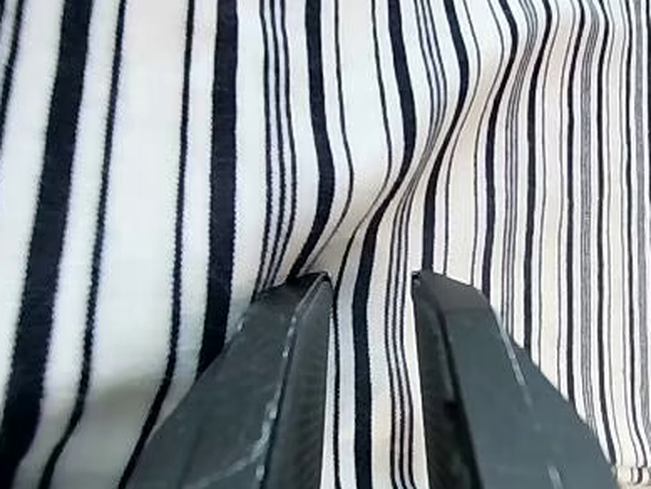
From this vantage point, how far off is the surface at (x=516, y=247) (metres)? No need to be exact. about 0.14 metres
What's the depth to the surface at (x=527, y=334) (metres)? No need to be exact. about 0.14 metres
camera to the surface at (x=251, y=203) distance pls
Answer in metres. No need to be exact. about 0.09 metres
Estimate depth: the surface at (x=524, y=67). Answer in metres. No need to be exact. about 0.14 metres
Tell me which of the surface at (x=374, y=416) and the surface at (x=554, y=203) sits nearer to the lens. the surface at (x=374, y=416)
